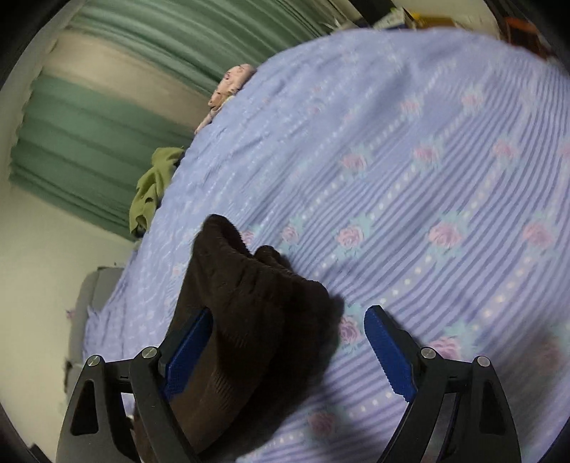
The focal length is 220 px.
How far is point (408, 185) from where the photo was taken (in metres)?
0.132

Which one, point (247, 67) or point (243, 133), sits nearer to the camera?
point (243, 133)

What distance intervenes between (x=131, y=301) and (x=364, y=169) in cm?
86.6

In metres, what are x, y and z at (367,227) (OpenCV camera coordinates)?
(0.054, -0.012, 0.145)

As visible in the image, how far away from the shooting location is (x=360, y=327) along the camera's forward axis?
0.121 metres

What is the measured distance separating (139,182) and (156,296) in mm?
966

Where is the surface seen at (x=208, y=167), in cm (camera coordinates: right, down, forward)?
(-18.1, -17.3, 45.2)

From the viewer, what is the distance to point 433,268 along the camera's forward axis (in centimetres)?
10.4

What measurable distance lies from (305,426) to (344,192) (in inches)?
7.05

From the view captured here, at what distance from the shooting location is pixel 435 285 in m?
0.099

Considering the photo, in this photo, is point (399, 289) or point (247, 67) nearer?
point (399, 289)

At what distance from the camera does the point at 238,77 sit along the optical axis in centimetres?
78.0

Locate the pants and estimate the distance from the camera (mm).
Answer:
(249, 303), 116 mm

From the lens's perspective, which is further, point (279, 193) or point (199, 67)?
point (199, 67)

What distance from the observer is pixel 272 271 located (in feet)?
0.402

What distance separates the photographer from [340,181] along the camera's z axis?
0.176 m

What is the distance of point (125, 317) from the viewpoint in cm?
84.5

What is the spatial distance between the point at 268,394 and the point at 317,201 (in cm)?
15.9
